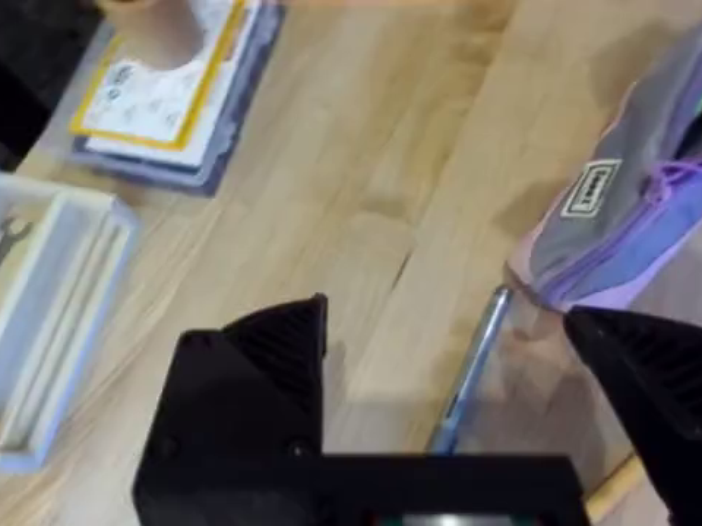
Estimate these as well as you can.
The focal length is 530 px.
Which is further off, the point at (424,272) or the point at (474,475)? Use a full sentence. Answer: Of the point at (424,272) and the point at (474,475), the camera is farther from the point at (424,272).
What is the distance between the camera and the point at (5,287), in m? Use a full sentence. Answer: The point at (5,287) has a depth from the camera of 0.372 metres.
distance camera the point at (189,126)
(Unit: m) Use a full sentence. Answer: In this image, the depth of the point at (189,126) is roughly 0.372 metres.
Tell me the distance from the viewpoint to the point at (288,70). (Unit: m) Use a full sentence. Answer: By my estimate, the point at (288,70) is 0.425 metres from the camera.
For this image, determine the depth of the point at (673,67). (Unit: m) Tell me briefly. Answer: The point at (673,67) sits 0.287 metres from the camera.
